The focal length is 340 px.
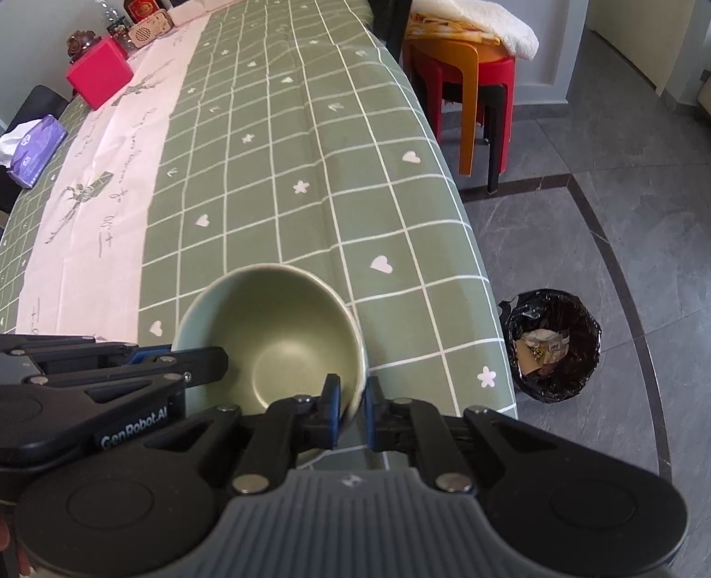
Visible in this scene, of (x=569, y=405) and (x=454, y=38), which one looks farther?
(x=569, y=405)

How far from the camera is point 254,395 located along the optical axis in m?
0.176

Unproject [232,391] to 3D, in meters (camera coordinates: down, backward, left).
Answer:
(0.054, -0.171, 0.066)

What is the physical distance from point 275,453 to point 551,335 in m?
0.865

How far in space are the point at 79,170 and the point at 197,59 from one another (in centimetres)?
28.3

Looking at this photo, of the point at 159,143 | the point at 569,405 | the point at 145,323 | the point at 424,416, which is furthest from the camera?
the point at 569,405

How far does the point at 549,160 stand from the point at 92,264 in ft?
4.695

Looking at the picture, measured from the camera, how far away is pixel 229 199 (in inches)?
12.03

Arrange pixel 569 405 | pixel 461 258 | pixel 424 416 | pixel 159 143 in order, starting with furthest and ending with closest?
pixel 569 405, pixel 159 143, pixel 461 258, pixel 424 416

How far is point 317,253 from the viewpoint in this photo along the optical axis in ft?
0.865

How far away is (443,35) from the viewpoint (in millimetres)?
626

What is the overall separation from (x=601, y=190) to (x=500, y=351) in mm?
1271

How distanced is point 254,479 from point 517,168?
4.427 feet

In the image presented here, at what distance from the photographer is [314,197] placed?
0.286 meters

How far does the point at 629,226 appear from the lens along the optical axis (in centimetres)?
98.3

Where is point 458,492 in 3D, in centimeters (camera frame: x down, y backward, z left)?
(3.6, -5.3, -1.9)

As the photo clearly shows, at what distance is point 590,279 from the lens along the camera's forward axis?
943 millimetres

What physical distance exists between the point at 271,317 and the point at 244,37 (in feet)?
1.878

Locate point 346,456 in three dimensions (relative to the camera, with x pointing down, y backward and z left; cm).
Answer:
(10.6, -20.2, 0.5)

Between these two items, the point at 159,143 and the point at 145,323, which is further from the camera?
the point at 159,143

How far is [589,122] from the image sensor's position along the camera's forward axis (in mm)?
1190

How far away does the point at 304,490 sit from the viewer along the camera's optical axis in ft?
0.174
